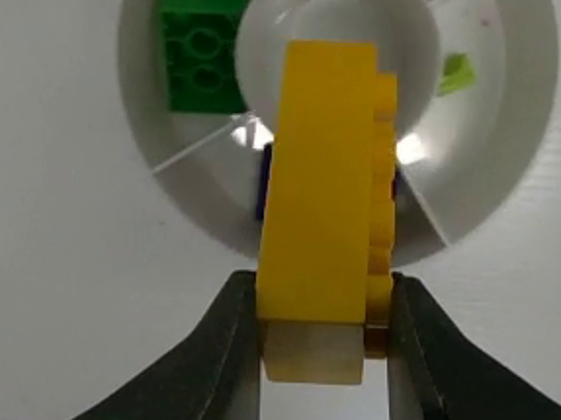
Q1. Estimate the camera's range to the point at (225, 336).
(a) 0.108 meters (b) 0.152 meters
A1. (a) 0.108 meters

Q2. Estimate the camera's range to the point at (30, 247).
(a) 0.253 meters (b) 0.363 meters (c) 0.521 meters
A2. (b) 0.363 meters

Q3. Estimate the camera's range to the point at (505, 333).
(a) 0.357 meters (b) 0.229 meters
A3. (a) 0.357 meters

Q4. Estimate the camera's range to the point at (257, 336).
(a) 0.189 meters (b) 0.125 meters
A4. (b) 0.125 meters

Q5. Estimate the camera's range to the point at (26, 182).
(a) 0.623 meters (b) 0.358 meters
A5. (b) 0.358 meters

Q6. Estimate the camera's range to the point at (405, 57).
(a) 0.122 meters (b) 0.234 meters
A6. (b) 0.234 meters

